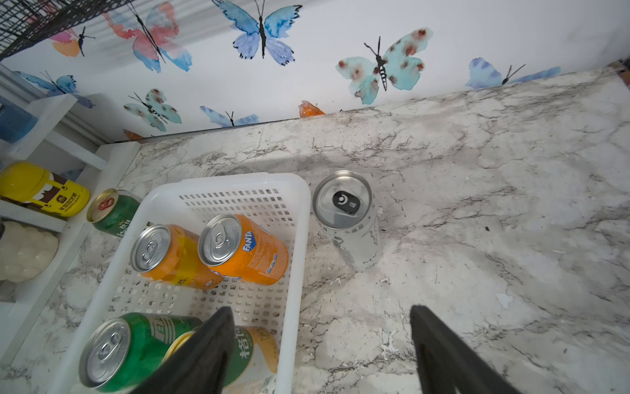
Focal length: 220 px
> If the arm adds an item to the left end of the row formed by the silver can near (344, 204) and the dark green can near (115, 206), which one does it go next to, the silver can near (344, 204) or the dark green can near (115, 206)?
the dark green can
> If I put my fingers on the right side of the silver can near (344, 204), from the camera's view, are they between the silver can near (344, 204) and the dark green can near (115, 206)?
no
